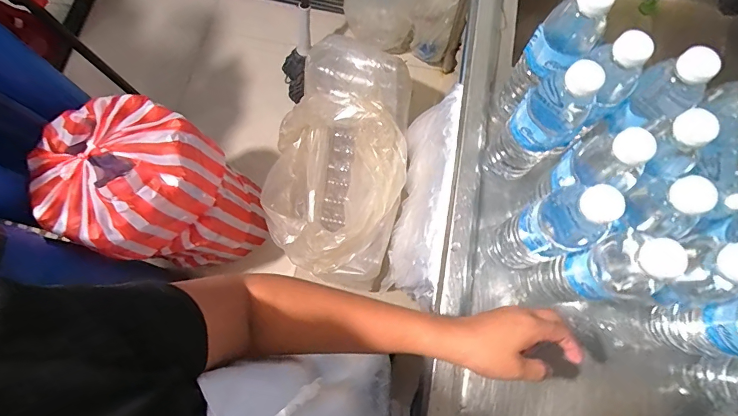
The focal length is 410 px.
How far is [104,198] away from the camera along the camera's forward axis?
0.778 meters

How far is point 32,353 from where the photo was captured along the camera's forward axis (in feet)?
0.569

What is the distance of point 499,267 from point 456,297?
7.1cm

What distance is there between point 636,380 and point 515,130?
331 millimetres

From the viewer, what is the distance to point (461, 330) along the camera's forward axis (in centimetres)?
39.3

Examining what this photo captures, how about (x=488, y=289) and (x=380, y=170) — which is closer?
(x=488, y=289)

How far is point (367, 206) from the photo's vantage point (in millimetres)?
1023

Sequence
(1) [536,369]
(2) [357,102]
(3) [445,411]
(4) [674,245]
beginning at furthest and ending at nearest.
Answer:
1. (2) [357,102]
2. (3) [445,411]
3. (1) [536,369]
4. (4) [674,245]

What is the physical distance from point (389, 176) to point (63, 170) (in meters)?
0.719

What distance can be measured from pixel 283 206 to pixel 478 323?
894mm

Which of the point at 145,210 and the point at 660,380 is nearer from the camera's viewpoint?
the point at 660,380

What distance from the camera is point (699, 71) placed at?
36.6cm

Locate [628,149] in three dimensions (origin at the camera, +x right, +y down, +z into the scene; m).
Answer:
(0.222, -0.050, 0.350)

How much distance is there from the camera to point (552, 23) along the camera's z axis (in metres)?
0.424

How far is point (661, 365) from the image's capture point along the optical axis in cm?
48.1

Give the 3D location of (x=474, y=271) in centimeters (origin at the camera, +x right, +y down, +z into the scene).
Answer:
(13.3, 8.1, 51.5)

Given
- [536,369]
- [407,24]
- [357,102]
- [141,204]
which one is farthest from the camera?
[407,24]

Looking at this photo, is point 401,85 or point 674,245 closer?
point 674,245

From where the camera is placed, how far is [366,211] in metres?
1.029

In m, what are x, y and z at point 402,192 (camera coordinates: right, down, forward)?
(0.095, -0.043, 1.138)

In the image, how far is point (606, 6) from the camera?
0.385 metres

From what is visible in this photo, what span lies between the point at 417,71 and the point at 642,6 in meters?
0.740

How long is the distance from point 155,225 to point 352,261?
1.581 feet
